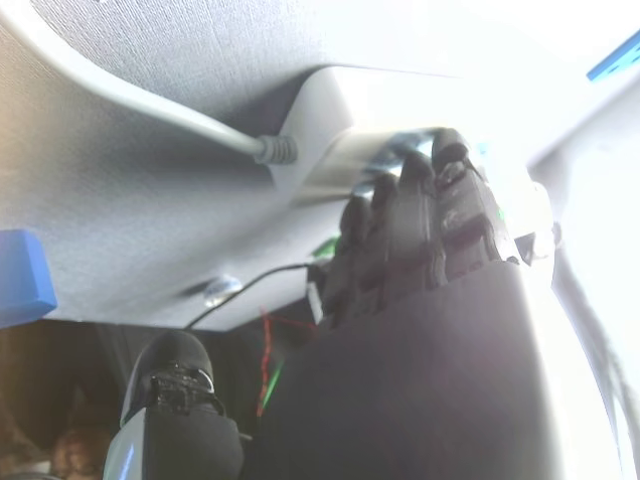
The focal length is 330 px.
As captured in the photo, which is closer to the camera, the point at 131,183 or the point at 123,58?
the point at 123,58

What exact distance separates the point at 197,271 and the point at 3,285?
177mm

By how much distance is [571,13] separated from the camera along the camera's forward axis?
0.597 ft

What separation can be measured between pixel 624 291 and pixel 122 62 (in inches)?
28.92

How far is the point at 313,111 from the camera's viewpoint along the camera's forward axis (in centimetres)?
14.4

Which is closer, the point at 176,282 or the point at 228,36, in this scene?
the point at 228,36

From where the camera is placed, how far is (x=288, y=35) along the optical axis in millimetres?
123

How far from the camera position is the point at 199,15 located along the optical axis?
104mm

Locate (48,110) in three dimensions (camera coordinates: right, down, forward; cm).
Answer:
(-8.8, -4.2, 11.3)

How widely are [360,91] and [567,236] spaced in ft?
2.014

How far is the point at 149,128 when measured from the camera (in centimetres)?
13.9

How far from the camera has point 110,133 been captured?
13.2 centimetres

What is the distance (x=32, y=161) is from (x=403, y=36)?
15.6cm

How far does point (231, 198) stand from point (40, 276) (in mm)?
104

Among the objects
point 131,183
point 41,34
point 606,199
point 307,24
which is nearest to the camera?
point 41,34

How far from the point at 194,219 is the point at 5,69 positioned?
133 millimetres

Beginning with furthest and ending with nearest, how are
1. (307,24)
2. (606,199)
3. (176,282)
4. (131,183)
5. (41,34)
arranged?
(606,199) > (176,282) > (131,183) > (307,24) > (41,34)

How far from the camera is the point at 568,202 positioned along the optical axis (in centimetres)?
54.0

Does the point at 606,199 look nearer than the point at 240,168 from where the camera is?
No

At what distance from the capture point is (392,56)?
6.18 inches

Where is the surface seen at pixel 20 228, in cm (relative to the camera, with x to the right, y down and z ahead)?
(-13.8, -0.5, 15.9)

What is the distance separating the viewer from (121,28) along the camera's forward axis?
9.8 cm

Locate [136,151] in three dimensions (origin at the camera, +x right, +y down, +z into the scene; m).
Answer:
(-0.077, -0.037, 0.147)
